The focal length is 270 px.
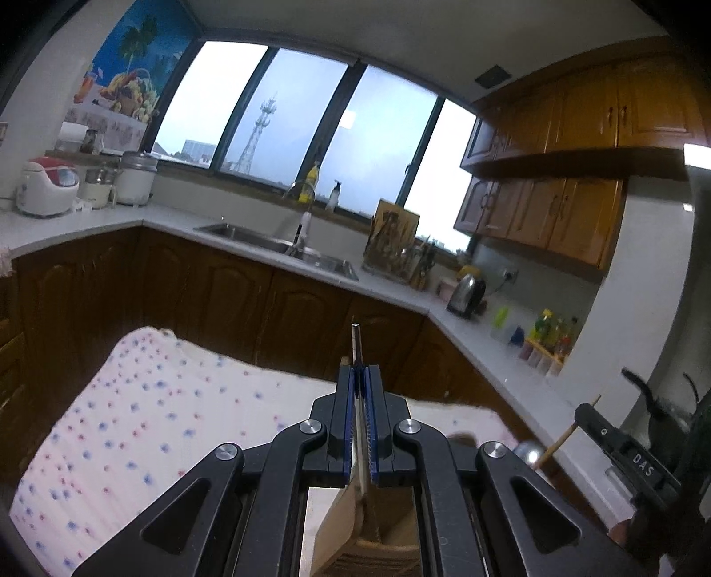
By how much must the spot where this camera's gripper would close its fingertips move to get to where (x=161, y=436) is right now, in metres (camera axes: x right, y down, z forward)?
(-0.219, 0.114, 0.085)

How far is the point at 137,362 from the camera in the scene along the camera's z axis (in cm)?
29.2

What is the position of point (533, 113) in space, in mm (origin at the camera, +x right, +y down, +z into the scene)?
(916, -1000, 966)

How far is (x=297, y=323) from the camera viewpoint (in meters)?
1.159

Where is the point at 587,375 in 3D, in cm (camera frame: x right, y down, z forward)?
(78.8, 25.3, 67.6)

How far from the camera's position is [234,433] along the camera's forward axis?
10.98 inches

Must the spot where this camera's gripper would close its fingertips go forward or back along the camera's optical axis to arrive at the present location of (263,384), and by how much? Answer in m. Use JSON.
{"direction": "forward", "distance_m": 0.261}

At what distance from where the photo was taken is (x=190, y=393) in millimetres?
303

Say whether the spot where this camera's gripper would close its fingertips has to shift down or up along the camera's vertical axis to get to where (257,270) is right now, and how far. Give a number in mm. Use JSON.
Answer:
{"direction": "up", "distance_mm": 167}

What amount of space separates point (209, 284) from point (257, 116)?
4.339 ft

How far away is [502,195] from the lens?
135.2cm

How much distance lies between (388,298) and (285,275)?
1.485 feet

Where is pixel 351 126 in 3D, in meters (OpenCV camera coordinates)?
(-0.060, -1.230, 1.635)

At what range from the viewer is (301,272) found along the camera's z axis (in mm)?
1102

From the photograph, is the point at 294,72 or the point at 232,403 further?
the point at 294,72

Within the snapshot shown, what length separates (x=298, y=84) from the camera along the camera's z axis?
1.476 metres

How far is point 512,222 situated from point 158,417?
5.008ft

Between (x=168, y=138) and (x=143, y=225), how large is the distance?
1130 millimetres

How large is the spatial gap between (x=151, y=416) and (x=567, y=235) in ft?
4.253

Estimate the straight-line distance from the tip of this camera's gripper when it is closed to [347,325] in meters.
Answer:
1.075

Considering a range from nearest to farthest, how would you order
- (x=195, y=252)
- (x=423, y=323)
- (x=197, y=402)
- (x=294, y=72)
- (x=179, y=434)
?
(x=179, y=434), (x=197, y=402), (x=195, y=252), (x=423, y=323), (x=294, y=72)

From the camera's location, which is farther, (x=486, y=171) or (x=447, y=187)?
(x=447, y=187)

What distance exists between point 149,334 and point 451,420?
559 millimetres

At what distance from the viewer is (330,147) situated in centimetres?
165.7

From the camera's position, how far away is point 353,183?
5.748ft

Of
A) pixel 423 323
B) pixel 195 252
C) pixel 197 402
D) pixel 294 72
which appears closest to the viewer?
pixel 197 402
